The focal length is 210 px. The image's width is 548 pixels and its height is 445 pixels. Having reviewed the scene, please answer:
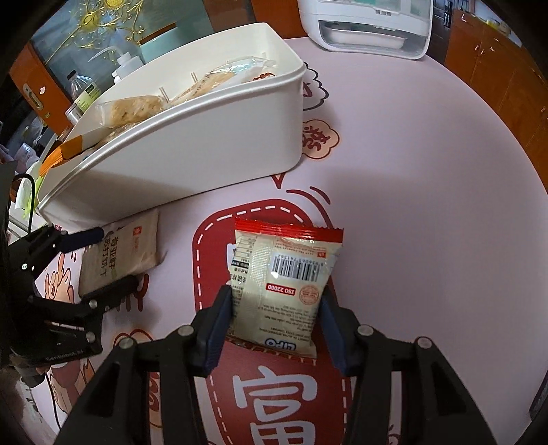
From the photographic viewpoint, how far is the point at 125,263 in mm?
147

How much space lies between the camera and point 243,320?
0.364 ft

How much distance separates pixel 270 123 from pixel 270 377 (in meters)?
0.16

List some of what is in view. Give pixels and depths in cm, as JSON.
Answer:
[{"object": "tabletop", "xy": [428, 178], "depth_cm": 14.5}, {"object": "red-topped snack packet", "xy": [284, 284], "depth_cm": 11.3}]

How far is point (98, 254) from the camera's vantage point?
158 millimetres

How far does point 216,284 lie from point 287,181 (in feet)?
0.32

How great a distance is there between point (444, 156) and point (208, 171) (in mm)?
227

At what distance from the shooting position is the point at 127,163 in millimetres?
112

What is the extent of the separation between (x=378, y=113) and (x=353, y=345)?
229 millimetres

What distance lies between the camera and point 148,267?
149 mm

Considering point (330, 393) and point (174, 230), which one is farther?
point (174, 230)

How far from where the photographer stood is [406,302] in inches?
4.50

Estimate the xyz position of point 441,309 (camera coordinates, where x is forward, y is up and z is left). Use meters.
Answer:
(0.106, -0.052, -0.118)

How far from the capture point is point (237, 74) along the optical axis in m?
0.17

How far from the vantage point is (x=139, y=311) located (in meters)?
0.14

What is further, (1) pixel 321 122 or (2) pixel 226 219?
(1) pixel 321 122

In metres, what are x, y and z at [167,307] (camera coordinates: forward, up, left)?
(0.140, -0.055, 0.082)
